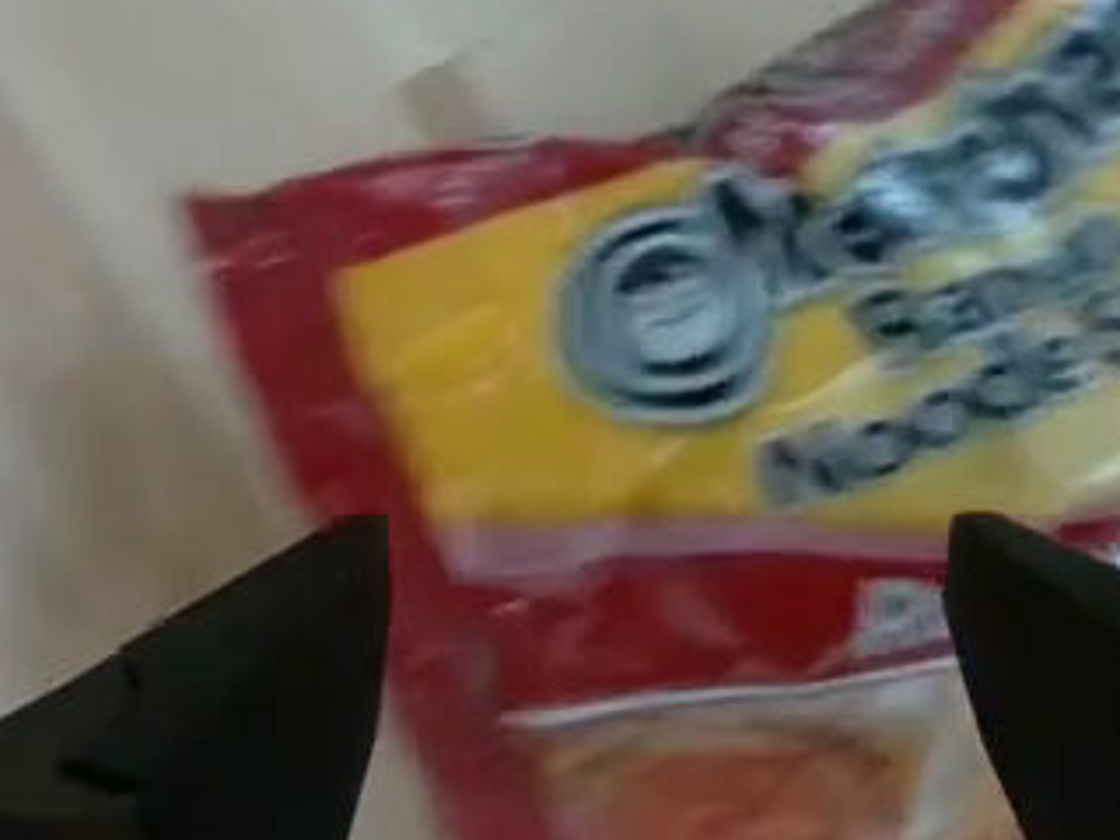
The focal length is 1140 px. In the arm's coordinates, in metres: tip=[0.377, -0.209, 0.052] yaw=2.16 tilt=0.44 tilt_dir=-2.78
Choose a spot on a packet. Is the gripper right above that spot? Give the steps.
Packet: pixel (841, 488)
Where the gripper would land: (671, 565)
Error right in the picture: about 0.016 m
Error up in the picture: about 0.008 m
Picture right, in the arm's axes = (cos(yaw), sin(yaw)) = (cos(2.16), sin(2.16)) = (-0.556, 0.831)
Picture up, in the arm's axes = (-sin(yaw), cos(yaw)) = (-0.831, -0.556)
Move = error right * picture right + error up * picture up = 0.016 * (-0.556, 0.831) + 0.008 * (-0.831, -0.556) = (-0.016, 0.009) m
Target = tip + move = (0.377, -0.209) + (-0.016, 0.009) = (0.361, -0.200) m
Length of the move = sqrt((-0.016)^2 + 0.009^2) = 0.018 m
Lined up (within 0.02 m)? 0.018 < 0.02, so yes
